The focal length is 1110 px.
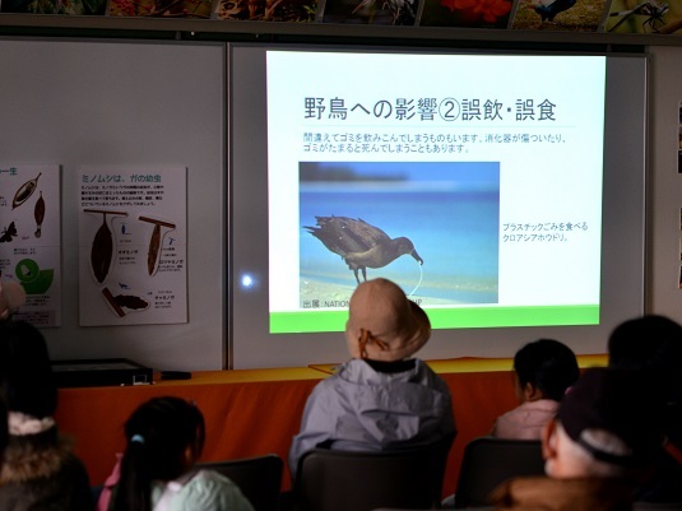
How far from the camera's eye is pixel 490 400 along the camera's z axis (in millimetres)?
5221

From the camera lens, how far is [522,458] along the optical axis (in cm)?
324

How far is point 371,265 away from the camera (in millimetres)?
5394

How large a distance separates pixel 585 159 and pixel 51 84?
102 inches

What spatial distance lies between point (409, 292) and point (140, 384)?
1389mm

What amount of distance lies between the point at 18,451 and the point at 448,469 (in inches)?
107

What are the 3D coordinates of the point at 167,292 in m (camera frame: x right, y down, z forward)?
(-0.80, 0.17, 5.18)

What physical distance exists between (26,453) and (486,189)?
3229 millimetres

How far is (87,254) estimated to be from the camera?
5.09 metres

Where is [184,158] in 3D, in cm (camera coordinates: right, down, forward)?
(-72, -45, 517)

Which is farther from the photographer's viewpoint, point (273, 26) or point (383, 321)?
point (273, 26)

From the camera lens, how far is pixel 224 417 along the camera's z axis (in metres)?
4.93

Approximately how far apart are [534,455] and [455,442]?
190 centimetres

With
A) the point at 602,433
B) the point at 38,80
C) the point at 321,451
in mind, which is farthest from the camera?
the point at 38,80

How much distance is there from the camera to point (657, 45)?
5681 millimetres

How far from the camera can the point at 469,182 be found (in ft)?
17.9

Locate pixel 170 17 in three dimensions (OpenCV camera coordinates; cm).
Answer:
(-77, -108, 509)

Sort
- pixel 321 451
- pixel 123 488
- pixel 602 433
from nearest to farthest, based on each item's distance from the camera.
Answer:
pixel 602 433 → pixel 123 488 → pixel 321 451

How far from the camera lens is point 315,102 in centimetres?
529

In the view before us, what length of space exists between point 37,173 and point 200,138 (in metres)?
0.74

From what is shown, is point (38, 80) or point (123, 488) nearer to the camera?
point (123, 488)

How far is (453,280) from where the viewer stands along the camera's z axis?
5.48m
